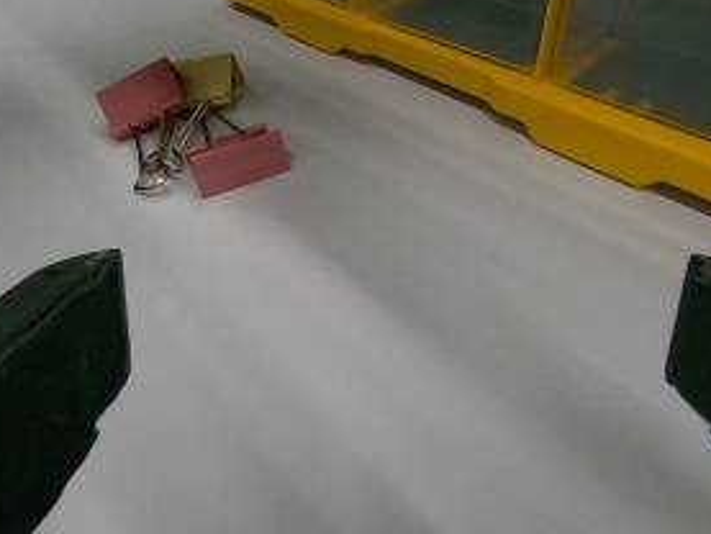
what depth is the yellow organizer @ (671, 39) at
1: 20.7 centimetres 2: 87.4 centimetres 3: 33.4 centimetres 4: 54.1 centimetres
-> 1: 20.7 centimetres
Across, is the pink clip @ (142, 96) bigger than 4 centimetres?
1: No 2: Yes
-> 1: No
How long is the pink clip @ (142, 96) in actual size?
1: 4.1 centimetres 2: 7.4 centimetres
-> 1: 4.1 centimetres
